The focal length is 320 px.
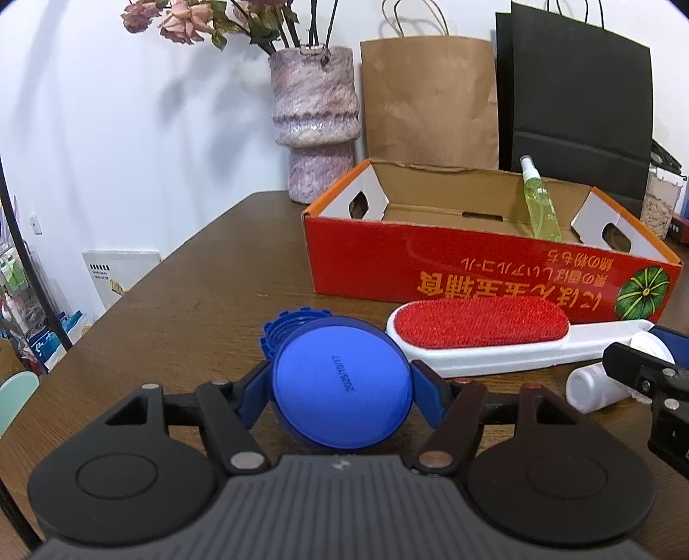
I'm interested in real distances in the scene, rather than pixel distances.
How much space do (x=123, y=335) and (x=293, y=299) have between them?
0.163 meters

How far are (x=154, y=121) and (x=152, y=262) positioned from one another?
0.387 meters

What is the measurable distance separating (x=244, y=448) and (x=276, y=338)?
5.80 inches

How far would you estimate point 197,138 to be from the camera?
1.881 feet

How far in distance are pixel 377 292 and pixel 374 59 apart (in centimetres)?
38.6

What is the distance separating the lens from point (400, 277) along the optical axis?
0.784 feet

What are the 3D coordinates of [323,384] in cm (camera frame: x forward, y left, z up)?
(13.3, 0.8, -4.1)

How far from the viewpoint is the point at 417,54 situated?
0.373 meters

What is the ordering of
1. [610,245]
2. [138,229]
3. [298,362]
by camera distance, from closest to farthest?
[298,362], [610,245], [138,229]

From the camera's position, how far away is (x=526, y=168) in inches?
13.55

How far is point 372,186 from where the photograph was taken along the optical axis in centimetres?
39.5

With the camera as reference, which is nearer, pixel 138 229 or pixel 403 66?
pixel 403 66

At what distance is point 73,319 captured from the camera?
100.9 centimetres

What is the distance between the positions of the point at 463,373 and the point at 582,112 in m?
0.418

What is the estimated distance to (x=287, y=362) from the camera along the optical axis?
13.8 centimetres

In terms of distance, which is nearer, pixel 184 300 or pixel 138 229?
pixel 184 300

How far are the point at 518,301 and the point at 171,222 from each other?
29.95 inches

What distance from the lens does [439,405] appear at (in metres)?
0.104

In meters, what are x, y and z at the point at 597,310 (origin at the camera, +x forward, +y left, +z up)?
(0.200, -0.207, -0.019)

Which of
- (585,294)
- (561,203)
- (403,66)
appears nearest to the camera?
(585,294)

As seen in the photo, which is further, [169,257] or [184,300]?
[169,257]

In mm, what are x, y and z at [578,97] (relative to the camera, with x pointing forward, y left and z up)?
(297, -328, 264)

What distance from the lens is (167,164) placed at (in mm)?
619
